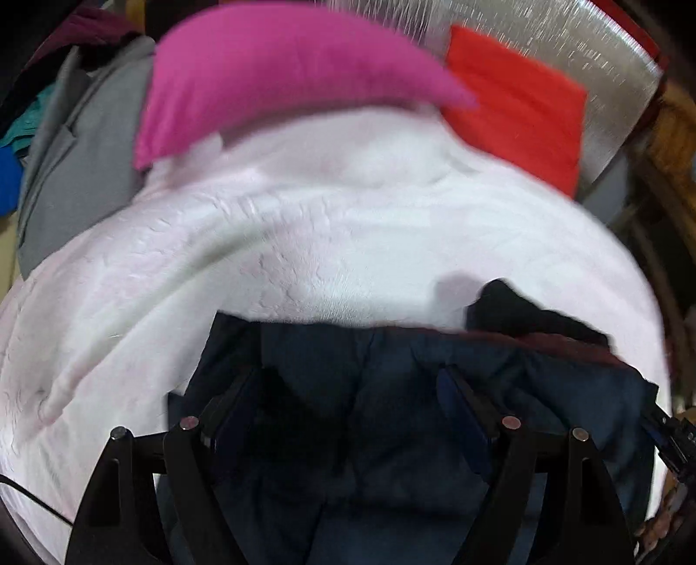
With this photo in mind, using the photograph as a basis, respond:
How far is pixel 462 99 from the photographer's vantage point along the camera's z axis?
24.4 centimetres

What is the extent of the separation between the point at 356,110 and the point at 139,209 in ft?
0.981

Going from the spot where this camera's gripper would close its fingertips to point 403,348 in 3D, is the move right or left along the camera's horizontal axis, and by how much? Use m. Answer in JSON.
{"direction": "right", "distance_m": 0.031}

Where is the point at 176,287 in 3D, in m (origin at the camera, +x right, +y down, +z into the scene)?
(-0.143, -0.008, 0.189)

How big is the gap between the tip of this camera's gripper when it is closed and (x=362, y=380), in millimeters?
17

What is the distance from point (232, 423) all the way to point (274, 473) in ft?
0.184

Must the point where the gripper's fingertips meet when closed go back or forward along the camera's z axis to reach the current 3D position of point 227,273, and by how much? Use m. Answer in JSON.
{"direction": "forward", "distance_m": 0.073}

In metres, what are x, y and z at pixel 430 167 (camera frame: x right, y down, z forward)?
(0.110, -0.173, 0.311)

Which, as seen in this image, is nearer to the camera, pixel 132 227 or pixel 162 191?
pixel 132 227

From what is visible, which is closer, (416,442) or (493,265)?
(416,442)

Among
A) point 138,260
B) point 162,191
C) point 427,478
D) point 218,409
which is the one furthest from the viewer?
point 162,191

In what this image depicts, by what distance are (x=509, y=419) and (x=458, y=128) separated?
536 mm

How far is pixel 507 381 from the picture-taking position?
122mm

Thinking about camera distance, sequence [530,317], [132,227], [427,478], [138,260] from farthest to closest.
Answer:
[132,227] → [138,260] → [530,317] → [427,478]

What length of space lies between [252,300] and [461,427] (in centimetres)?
16.7

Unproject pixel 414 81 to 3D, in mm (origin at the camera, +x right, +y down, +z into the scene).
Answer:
(73, -236, 212)

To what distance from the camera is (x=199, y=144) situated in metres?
0.275

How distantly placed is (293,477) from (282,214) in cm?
22.3

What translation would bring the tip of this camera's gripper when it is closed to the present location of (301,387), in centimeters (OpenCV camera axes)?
(-2.5, 1.3, 0.5)

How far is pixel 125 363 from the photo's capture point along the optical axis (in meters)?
0.150

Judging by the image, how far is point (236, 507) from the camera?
0.095 m

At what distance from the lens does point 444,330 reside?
205 millimetres

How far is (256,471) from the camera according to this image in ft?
0.361

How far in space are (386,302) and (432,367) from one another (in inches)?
3.27

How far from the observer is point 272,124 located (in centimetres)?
26.7

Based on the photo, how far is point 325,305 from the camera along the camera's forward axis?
0.203 metres

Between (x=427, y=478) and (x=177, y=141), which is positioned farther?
(x=177, y=141)
